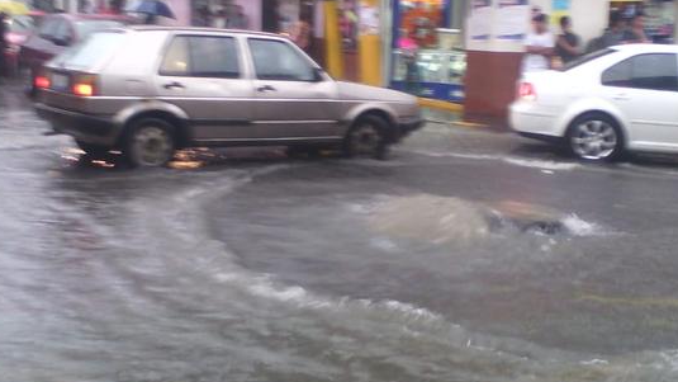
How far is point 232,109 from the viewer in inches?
403

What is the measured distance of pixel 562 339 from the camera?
17.2 ft

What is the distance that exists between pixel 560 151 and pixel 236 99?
4609 millimetres

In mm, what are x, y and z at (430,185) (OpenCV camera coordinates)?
(937, -53, 9744)

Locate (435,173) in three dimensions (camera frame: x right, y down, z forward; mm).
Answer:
(1077, -199, 10605)

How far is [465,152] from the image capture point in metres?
12.4

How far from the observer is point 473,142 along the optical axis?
13.5 m

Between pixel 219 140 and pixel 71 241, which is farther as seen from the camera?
pixel 219 140

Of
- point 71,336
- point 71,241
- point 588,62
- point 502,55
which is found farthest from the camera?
point 502,55

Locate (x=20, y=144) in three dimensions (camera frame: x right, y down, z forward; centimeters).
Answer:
(-392, -58, 1184)

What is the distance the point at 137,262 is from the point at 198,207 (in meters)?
1.84

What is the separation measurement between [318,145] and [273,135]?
697mm

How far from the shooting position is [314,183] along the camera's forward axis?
9668mm

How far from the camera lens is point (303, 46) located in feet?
60.4

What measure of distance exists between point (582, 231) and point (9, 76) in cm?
1613

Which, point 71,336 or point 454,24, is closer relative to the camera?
point 71,336

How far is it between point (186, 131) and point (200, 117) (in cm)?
21

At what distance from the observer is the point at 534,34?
1541 cm

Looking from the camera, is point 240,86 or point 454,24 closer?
point 240,86

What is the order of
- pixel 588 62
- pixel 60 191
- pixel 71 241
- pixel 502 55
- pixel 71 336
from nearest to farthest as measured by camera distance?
1. pixel 71 336
2. pixel 71 241
3. pixel 60 191
4. pixel 588 62
5. pixel 502 55

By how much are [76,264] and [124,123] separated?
11.5 ft

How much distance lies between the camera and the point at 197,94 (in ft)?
32.9

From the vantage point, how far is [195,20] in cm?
2737
